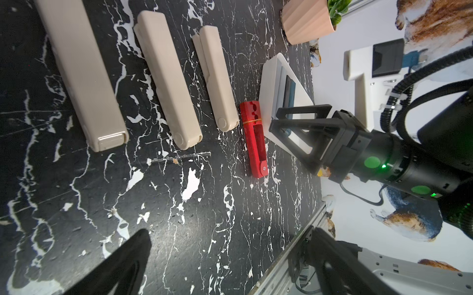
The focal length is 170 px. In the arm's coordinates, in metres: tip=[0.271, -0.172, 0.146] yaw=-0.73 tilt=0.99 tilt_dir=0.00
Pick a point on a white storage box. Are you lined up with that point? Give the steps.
White storage box: pixel (268, 84)
Going straight down, the gripper lands at: (140, 203)
Offset right in the picture ≈ 0.229 m
Offset up in the picture ≈ 0.200 m
Picture right, in the arm's axes = (cos(yaw), sin(yaw)) = (cos(-0.73), sin(-0.73)) = (0.745, -0.667)
Picture up, in the arm's axes = (-sin(yaw), cos(yaw)) = (0.667, 0.745)
Move = offset right · picture right + offset up · picture up = 0.229 · (0.745, -0.667) + 0.200 · (0.667, 0.745) = (0.304, -0.004) m
Goal = tip + move = (0.271, -0.172) + (0.304, -0.004) = (0.575, -0.176) m
Length of the move = √(0.304² + (-0.004)²) = 0.304 m
Lined up (within 0.02 m)? 0.304 ≥ 0.02, so no
